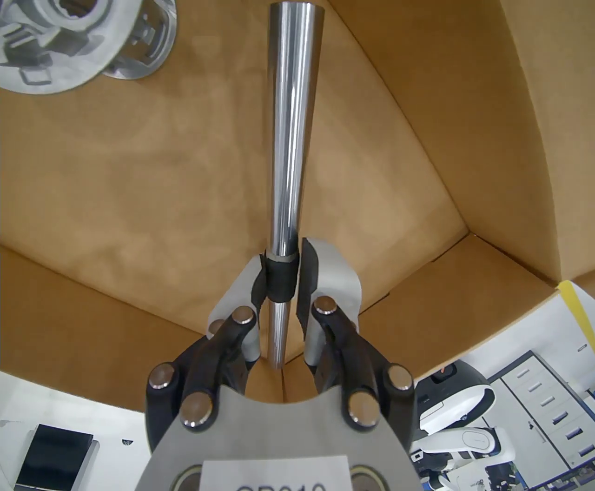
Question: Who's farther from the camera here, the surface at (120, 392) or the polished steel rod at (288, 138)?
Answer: The surface at (120, 392) is the farther one.

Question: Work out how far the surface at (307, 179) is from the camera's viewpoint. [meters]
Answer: Looks like 0.120 meters.

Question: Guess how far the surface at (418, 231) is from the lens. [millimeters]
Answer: Depth: 146 millimeters.

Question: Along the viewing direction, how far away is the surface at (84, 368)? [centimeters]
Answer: Roughly 11.5 centimeters from the viewpoint.

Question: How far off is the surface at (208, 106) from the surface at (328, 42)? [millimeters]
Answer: The distance is about 58 millimeters.

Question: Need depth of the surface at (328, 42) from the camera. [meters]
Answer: Estimated at 0.088 meters.

